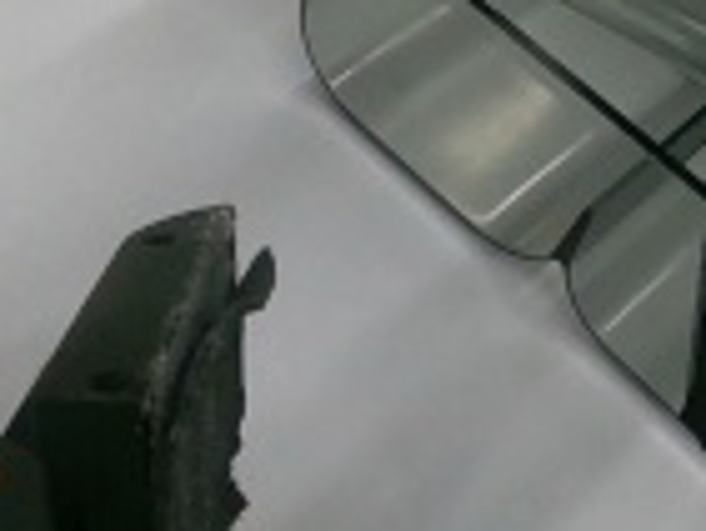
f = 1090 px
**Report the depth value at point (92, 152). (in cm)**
About 18.0 cm.

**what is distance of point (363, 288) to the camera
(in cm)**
About 17.4 cm.

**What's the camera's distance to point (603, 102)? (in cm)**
About 14.1 cm.

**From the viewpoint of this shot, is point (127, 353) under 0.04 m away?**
No.

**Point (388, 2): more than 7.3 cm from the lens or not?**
Yes.

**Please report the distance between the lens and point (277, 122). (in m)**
About 0.188 m.

